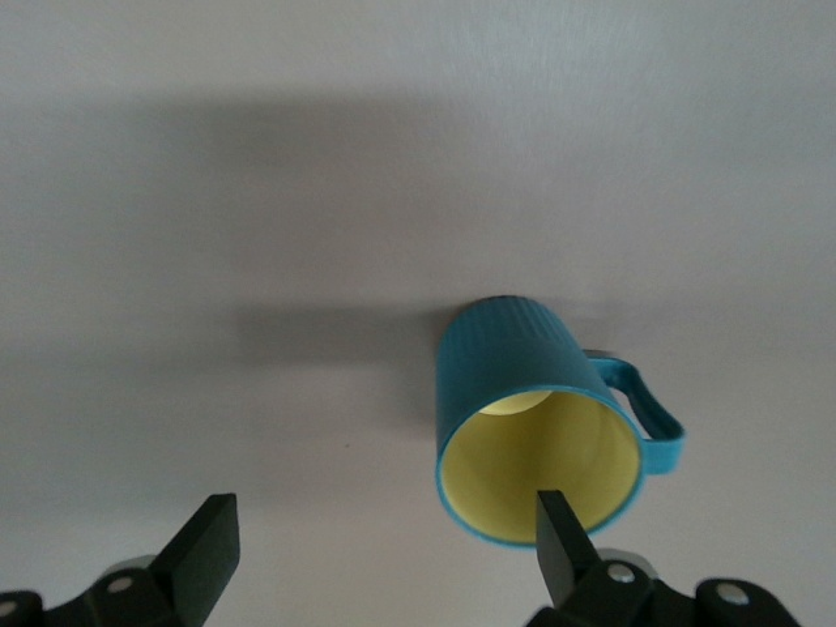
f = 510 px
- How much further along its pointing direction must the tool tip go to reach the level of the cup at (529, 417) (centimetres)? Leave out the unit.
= 11.9
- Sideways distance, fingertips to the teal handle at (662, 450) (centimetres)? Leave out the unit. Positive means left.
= -11.4
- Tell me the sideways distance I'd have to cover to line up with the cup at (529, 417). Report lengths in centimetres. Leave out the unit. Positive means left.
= -7.3
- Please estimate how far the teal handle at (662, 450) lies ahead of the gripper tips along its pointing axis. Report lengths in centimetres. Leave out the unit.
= 4.8
